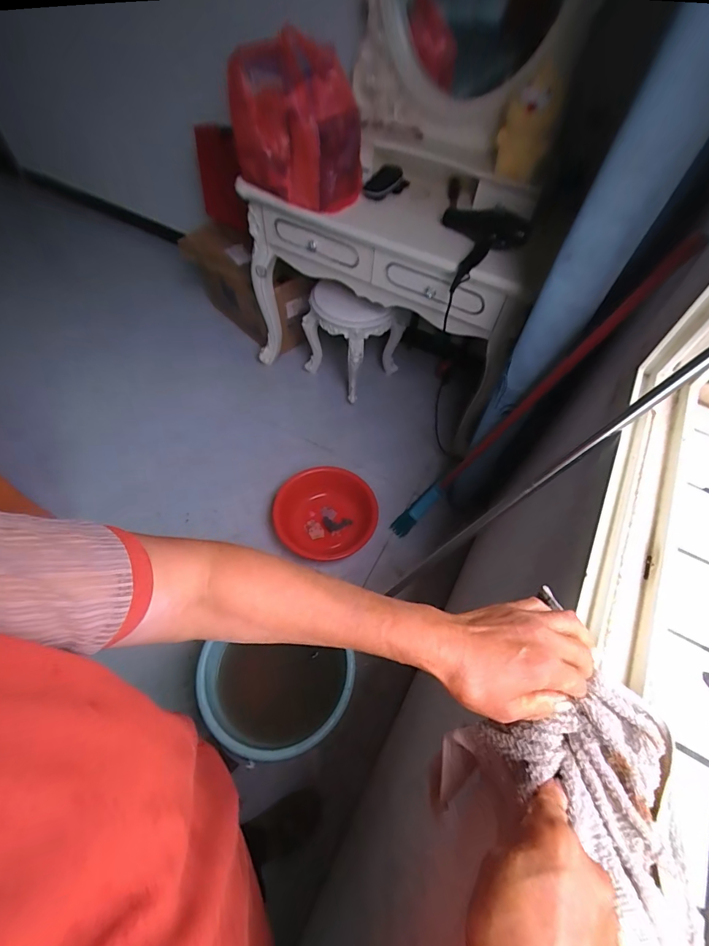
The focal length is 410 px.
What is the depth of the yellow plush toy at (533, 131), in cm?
109.9
